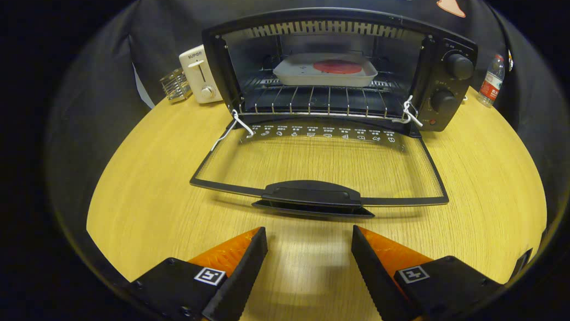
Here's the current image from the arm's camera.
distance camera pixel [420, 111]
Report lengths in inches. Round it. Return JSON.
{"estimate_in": 6}

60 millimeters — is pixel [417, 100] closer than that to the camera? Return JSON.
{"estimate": false}

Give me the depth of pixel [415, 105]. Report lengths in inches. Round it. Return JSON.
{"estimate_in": 6}

